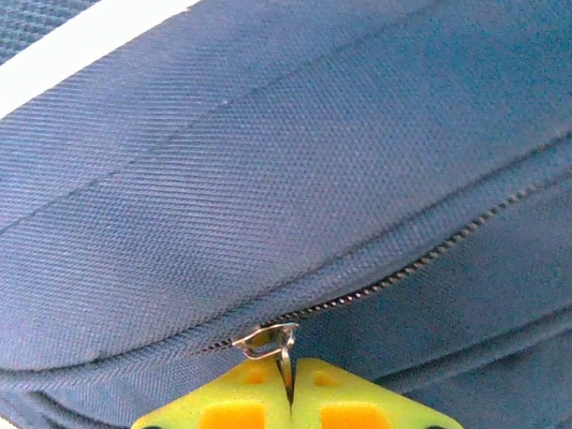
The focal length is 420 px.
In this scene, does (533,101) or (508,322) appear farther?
(508,322)

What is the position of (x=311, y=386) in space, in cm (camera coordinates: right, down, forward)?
(0.5, 3.1, 7.5)

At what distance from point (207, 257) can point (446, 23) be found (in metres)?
0.063

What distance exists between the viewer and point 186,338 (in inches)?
3.30

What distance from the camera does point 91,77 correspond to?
84mm

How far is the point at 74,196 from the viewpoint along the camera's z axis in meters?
0.083

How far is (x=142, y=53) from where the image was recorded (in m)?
0.084

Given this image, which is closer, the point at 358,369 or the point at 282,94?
the point at 282,94

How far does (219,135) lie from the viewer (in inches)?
3.15

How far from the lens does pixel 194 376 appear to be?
0.322 ft

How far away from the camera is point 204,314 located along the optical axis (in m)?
0.084

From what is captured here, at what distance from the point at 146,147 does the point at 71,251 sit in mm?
26

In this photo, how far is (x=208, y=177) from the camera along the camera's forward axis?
0.264 ft

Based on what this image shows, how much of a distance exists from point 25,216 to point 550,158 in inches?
4.06

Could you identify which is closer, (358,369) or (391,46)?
(391,46)

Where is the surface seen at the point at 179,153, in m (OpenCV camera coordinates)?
(-0.020, -0.012, 0.080)

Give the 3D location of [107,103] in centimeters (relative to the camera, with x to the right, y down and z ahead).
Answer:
(-3.5, -2.2, 8.3)

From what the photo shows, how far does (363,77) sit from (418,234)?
3.1 centimetres

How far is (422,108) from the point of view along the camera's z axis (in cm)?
7.9

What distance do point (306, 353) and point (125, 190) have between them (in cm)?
5.5
